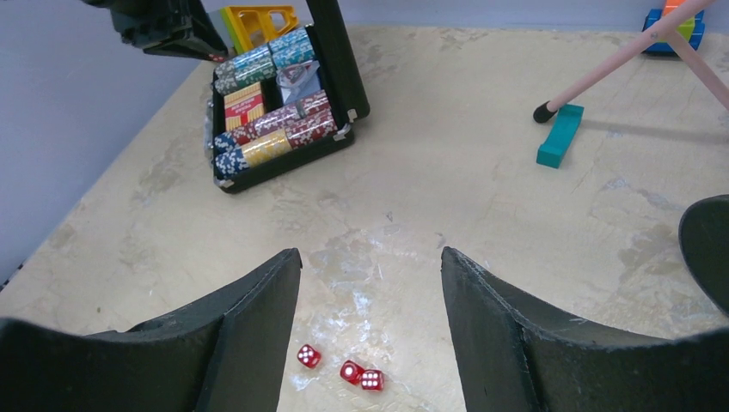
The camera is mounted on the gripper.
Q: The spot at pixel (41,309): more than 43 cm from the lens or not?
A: yes
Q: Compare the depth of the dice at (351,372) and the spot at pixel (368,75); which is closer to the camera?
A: The dice at (351,372).
